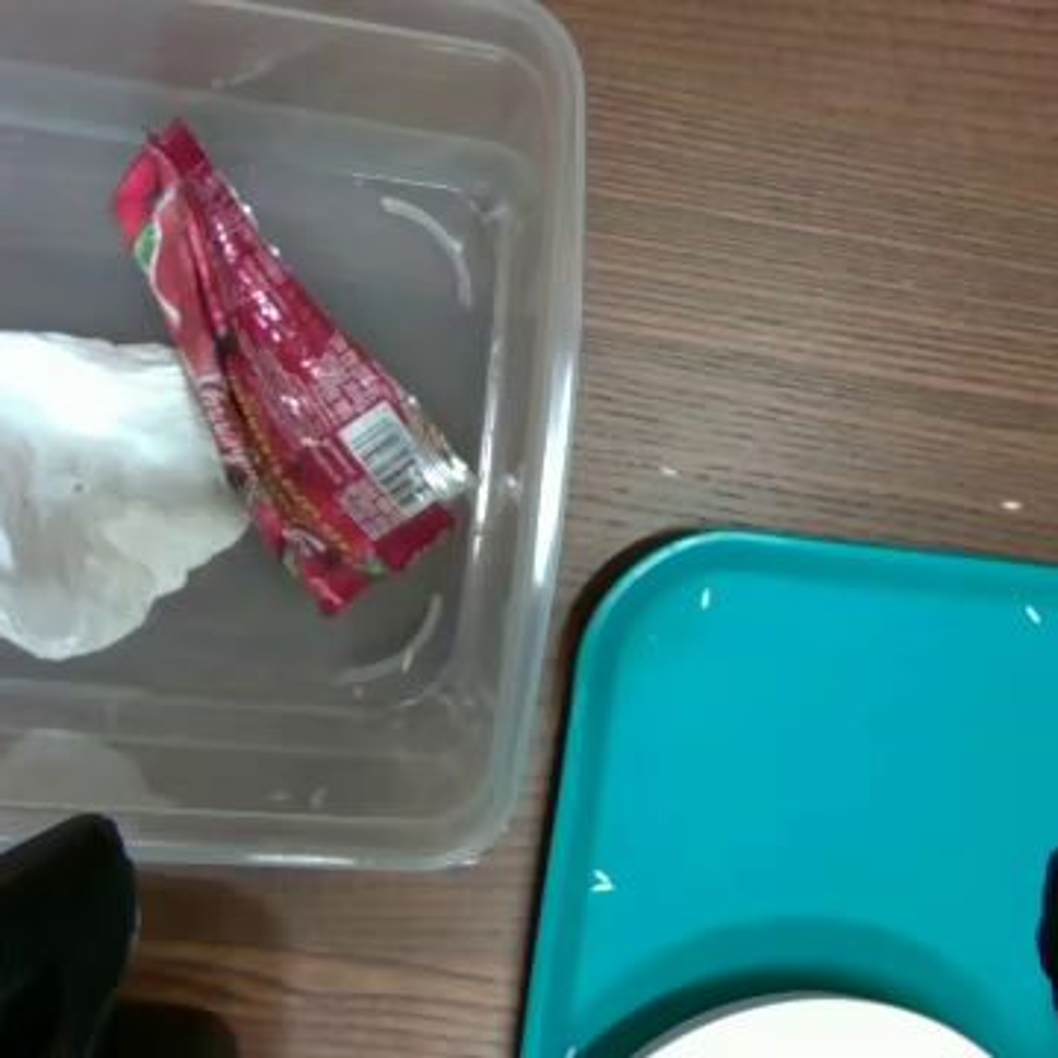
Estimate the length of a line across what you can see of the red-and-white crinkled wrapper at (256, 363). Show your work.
Real size ≈ 13.3 cm
Edges: (121, 190), (411, 560)
Apparent size = √((411 - 121)² + (560 - 190)²) = 470 px
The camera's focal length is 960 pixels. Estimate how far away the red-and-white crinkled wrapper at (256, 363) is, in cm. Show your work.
Distance from the camera = focal length · real size / apparent size = 960 · 13.3 / 470 = 27.2 cm
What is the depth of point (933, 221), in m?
0.317
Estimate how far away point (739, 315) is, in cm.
31.1
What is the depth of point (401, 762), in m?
0.303
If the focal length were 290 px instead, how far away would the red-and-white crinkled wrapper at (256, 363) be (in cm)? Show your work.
Distance from the camera = focal length · real size / apparent size = 290 · 13.3 / 470 = 8.2 cm
